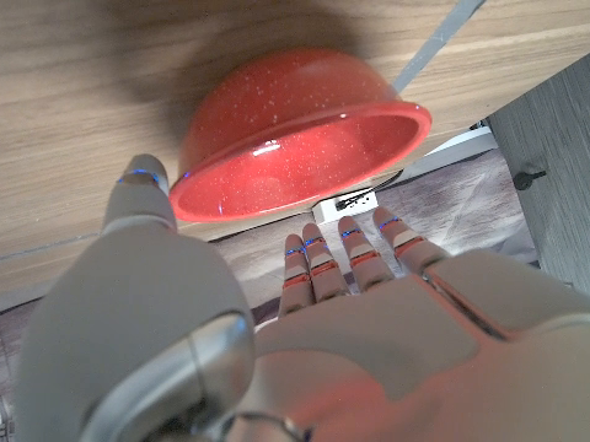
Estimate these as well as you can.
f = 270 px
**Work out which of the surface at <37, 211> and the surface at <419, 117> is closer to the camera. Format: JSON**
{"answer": "surface at <419, 117>"}

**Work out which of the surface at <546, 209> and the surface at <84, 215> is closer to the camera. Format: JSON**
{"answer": "surface at <84, 215>"}

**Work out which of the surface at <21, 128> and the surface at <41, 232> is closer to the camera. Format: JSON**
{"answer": "surface at <21, 128>"}

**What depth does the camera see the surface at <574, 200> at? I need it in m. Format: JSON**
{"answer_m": 1.425}

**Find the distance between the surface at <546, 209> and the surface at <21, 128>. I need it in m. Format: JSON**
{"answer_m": 2.083}

